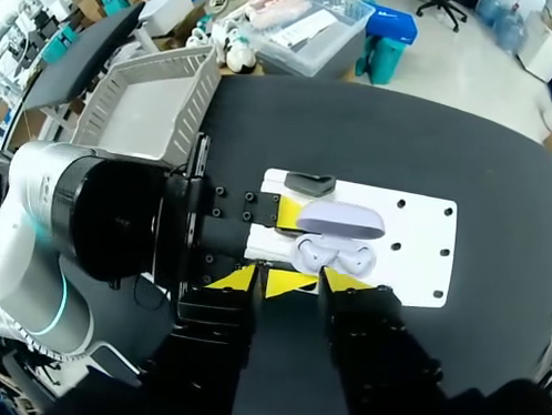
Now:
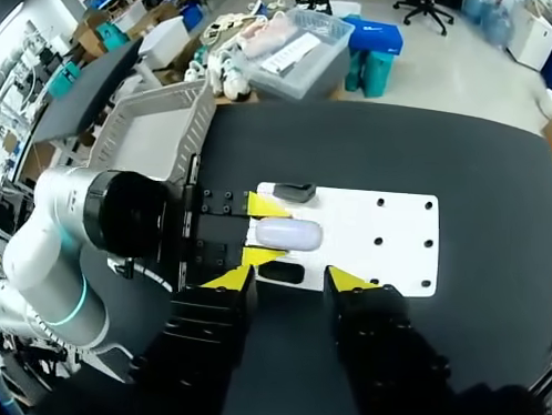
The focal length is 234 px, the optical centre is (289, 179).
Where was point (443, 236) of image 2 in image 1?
[459, 245]
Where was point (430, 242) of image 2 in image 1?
[447, 251]
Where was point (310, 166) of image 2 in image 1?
[326, 154]
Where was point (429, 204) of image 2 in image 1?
[449, 211]
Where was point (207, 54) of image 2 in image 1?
[212, 23]
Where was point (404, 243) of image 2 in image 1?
[421, 250]
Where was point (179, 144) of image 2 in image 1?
[177, 118]
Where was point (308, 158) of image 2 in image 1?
[324, 145]
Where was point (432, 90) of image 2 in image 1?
[439, 84]
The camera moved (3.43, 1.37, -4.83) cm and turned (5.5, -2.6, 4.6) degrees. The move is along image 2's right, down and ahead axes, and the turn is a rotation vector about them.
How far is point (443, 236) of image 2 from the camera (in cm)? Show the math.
Match in image 1: (459, 245)
Lens distortion: too large to triangulate
Depth by eye ≈ 30.2 cm
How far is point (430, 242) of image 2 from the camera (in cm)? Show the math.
Match in image 1: (447, 251)
Lens distortion: too large to triangulate
Depth by eye ≈ 29.6 cm
